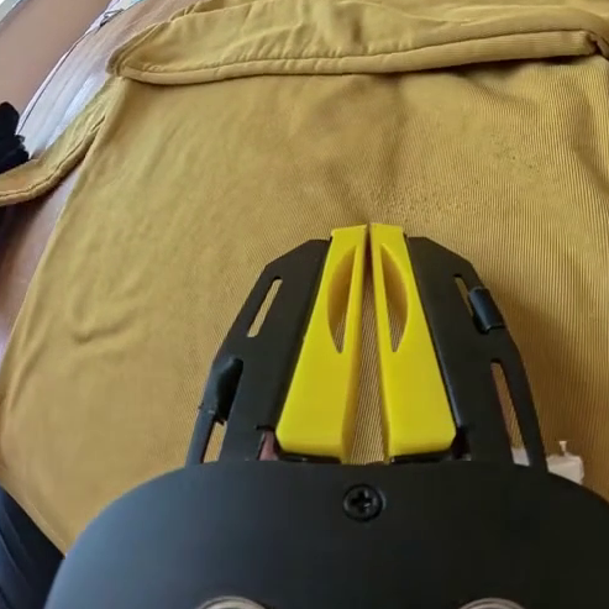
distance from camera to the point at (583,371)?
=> 12.0 cm
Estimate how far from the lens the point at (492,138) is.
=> 16.5 cm
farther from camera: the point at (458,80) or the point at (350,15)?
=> the point at (350,15)
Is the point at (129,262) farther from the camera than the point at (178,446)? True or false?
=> true
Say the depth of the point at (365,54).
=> 21.8 cm
